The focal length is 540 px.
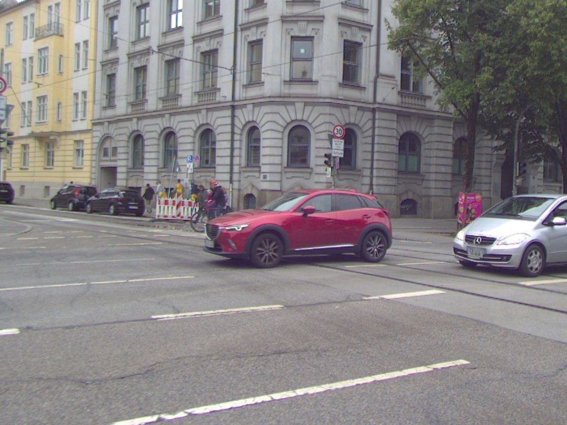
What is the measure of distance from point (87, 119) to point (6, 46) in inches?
663

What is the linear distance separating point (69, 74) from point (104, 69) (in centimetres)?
510

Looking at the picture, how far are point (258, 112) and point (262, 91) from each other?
45.1 inches

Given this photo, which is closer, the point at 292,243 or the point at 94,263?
the point at 94,263

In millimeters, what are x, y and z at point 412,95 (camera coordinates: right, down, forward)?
(7579, -6636, 31374)

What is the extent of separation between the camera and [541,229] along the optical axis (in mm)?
10157

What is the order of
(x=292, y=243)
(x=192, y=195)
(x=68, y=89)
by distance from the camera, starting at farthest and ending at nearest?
(x=68, y=89) → (x=192, y=195) → (x=292, y=243)

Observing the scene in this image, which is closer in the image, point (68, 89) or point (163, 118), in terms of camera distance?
point (163, 118)

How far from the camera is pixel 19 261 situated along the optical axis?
33.8ft

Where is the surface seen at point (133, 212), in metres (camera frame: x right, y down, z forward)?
(-7.13, -0.03, 26.56)

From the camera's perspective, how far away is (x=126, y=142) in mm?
39058

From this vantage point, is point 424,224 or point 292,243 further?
point 424,224

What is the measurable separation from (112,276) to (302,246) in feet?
12.6

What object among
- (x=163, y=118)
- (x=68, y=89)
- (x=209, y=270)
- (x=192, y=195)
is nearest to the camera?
(x=209, y=270)

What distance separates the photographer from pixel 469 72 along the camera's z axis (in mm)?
22089

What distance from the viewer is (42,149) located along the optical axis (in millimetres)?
48018

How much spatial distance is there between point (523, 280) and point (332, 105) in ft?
69.6

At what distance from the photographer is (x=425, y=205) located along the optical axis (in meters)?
32.1

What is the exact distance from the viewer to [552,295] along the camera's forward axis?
24.9ft

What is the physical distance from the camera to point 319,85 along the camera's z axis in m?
28.7

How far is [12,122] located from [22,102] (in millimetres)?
2480

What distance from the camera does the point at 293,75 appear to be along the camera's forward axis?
2896cm

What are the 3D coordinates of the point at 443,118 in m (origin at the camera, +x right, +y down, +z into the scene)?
(9.60, -5.42, 31.98)
